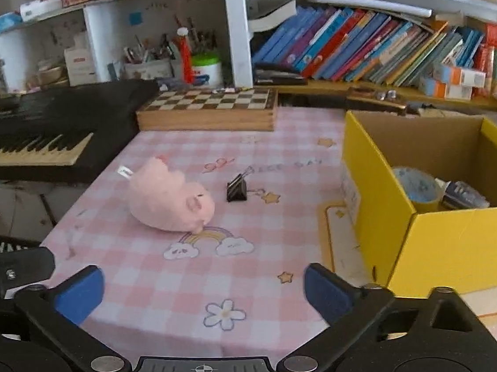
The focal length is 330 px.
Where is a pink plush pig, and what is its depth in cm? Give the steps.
Location: (170, 203)
Opposite edges: (128, 176), (205, 225)
Apparent size = sqrt((205 - 128)^2 + (225 - 176)^2) = 91 px
True size ≈ 11.0 cm
Depth = focal length * true size / apparent size = 330 * 11.0 / 91 = 39.9 cm
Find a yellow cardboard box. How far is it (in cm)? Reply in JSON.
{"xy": [459, 254], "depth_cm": 22.1}
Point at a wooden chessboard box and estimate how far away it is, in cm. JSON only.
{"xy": [208, 109], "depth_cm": 62.3}
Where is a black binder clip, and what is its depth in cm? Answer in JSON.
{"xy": [238, 190], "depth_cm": 44.2}
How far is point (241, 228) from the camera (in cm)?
39.5
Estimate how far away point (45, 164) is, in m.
0.592
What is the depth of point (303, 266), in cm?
33.2
